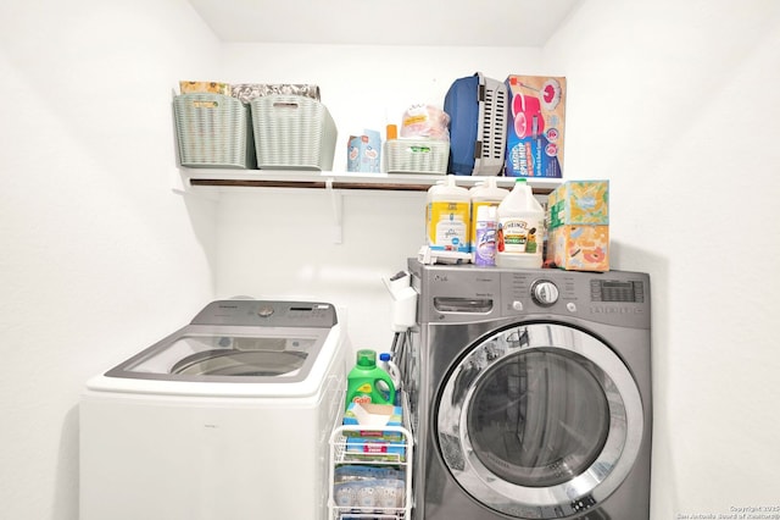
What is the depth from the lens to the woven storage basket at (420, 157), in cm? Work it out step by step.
Edges: (383, 155), (448, 157)
Physical size across the line of sight ≈ 29.3 cm
Size in pixels = √((448 - 383)² + (157 - 155)²) = 65 px
Focal length ≈ 330 px
Depth = focal length × physical size / size in pixels = 330 × 29.3 / 65 = 148.8 cm
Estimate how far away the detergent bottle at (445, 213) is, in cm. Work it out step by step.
Edges: (448, 175), (447, 251)
Physical size across the line of sight ≈ 29.1 cm
Size in pixels = √((448 - 447)² + (251 - 175)²) = 76 px
Depth = focal length × physical size / size in pixels = 330 × 29.1 / 76 = 126.4 cm
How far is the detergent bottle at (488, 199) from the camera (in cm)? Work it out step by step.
Edges: (489, 176), (489, 265)
Physical size across the line of sight ≈ 32.7 cm
Size in pixels = 265 - 176 = 89 px
Depth = focal length × physical size / size in pixels = 330 × 32.7 / 89 = 121.2 cm
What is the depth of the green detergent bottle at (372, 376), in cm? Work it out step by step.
Edges: (370, 349), (370, 403)
Physical size across the line of sight ≈ 24.0 cm
Size in pixels = 403 - 349 = 54 px
Depth = focal length × physical size / size in pixels = 330 × 24.0 / 54 = 146.7 cm
